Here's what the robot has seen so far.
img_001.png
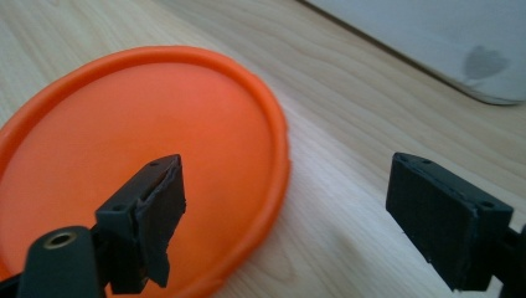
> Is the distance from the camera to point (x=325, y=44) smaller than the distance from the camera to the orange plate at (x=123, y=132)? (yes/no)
No.
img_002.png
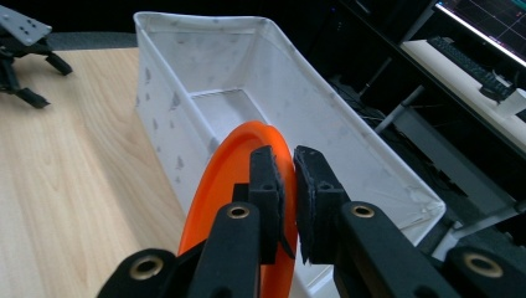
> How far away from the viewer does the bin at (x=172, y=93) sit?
About 13.8 in.
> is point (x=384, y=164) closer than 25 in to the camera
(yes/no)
Yes.
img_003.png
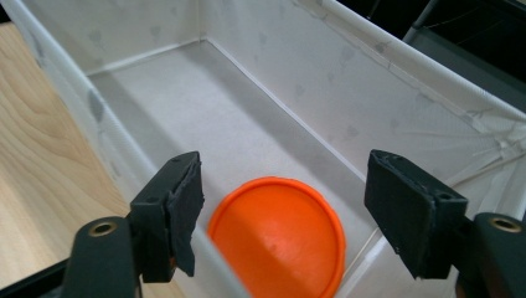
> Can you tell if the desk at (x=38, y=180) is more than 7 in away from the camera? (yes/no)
Yes.
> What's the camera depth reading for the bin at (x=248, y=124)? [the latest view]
About 16.3 in.
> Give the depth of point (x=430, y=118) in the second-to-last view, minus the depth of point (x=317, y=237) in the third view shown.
52.1 in.
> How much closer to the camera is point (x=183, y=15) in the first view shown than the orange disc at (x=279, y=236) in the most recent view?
3.9 in.
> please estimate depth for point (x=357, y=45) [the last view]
About 12.3 in.
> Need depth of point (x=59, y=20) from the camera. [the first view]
About 9.1 in.
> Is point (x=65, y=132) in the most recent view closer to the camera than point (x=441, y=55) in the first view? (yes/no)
No.
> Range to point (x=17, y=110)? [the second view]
About 17.5 in.
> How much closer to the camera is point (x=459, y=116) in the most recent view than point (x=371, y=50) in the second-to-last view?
70.9 in.
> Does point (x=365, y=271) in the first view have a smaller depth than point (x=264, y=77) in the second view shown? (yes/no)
Yes.
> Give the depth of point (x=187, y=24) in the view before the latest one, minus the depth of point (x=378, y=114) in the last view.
5.1 in.
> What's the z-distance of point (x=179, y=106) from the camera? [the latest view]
About 16.2 in.
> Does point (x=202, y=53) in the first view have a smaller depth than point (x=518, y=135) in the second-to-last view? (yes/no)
Yes.
